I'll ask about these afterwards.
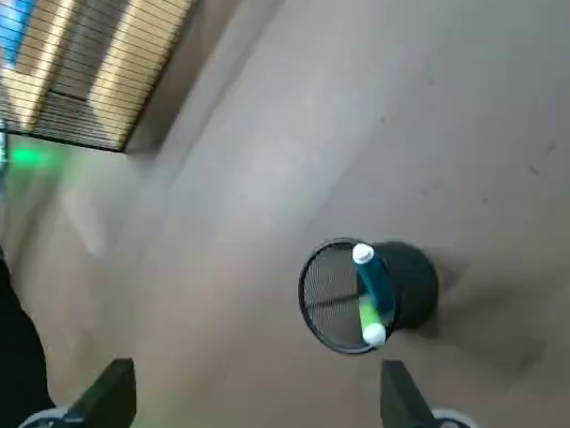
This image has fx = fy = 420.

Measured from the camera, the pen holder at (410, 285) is 33.4 centimetres away.
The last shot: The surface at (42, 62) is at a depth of 56.1 centimetres.
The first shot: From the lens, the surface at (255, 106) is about 52.6 centimetres away.
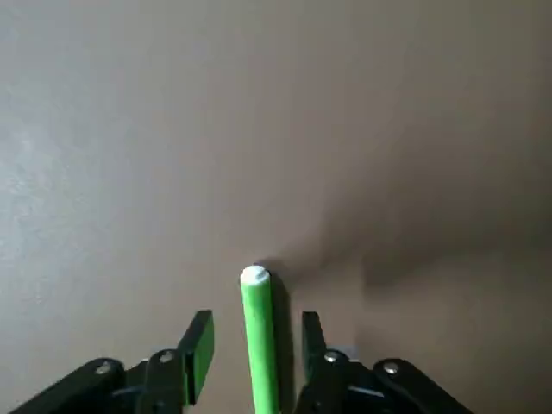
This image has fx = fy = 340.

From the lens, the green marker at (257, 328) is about 17.5 centimetres away.
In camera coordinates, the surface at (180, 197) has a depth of 17.3 centimetres.
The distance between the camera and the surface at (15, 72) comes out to 16.1 centimetres.
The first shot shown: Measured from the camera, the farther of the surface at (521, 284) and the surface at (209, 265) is the surface at (209, 265).
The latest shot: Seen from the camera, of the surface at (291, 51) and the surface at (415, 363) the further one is the surface at (415, 363).
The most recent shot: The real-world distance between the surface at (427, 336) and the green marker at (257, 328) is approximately 9.5 centimetres.
